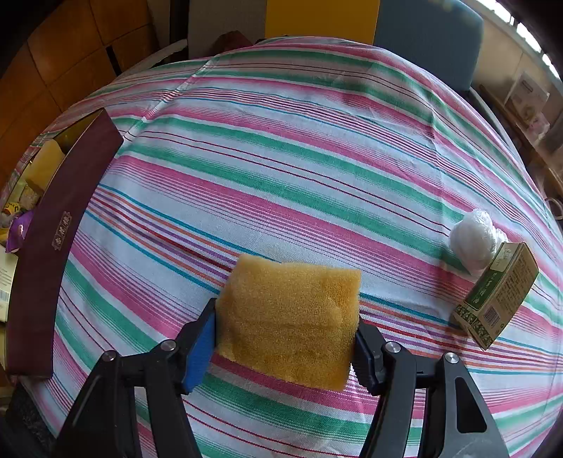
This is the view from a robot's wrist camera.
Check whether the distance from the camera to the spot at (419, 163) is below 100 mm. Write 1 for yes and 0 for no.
0
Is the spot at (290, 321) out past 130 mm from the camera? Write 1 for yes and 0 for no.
0
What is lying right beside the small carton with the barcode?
A crumpled white ball is next to the small carton.
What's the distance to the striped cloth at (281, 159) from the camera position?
It's roughly 165 mm from the lens.
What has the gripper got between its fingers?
A tan, rounded object
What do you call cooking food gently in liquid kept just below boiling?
Simmering
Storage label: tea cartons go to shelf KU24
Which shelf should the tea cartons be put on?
The tea cartons should go on shelf KU24.
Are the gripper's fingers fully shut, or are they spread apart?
The gripper is partly open, with its fingers spread apart.
